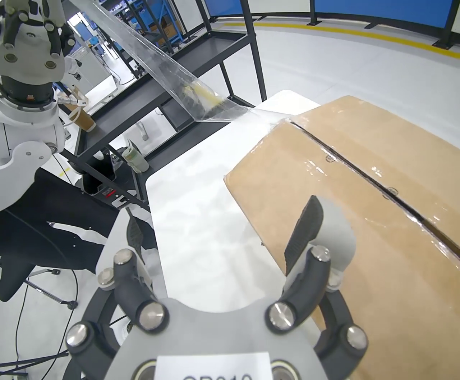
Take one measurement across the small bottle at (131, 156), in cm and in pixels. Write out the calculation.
Actual size ≈ 14.2 cm
Opposite edges: (125, 148), (144, 171)
Size in the image = √((144 - 125)² + (171 - 148)²) = 30 px
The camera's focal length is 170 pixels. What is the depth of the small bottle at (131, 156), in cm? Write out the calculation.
Distance from the camera = focal length · actual size / size in the image = 170 · 14.2 / 30 = 80.5 cm
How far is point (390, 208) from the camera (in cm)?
16.2
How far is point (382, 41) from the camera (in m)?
1.473
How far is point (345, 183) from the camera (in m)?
0.189
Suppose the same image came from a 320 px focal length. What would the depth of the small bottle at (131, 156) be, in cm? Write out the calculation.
Distance from the camera = focal length · actual size / size in the image = 320 · 14.2 / 30 = 151.5 cm
